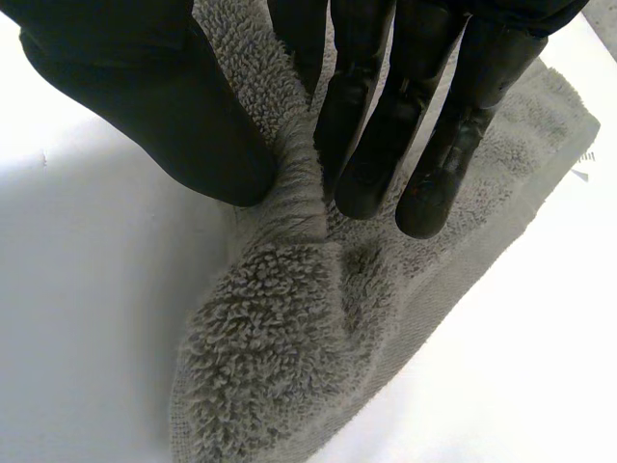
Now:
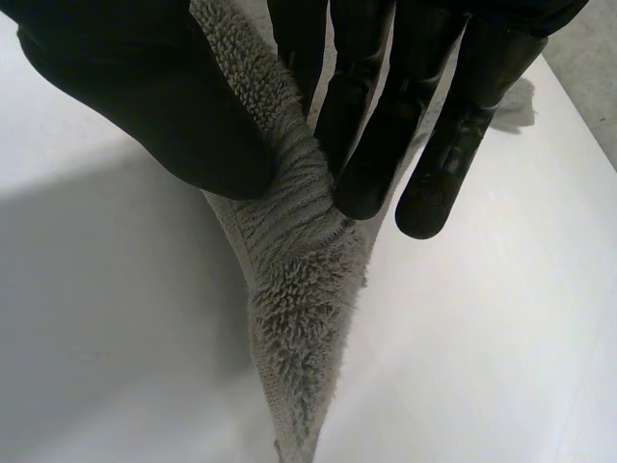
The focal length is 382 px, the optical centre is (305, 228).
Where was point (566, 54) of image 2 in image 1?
out of view
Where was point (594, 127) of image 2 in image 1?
out of view
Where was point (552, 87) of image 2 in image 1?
out of view
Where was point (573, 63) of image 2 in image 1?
out of view
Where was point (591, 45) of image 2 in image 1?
out of view
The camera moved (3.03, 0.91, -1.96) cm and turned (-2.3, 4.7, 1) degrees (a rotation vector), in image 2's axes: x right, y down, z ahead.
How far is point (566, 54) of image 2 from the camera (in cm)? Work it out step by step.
Match in image 1: out of view, so can't triangulate
Estimated depth: about 51.8 cm
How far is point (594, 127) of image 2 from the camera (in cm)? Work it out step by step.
Match in image 1: out of view, so can't triangulate
Estimated depth: about 52.9 cm
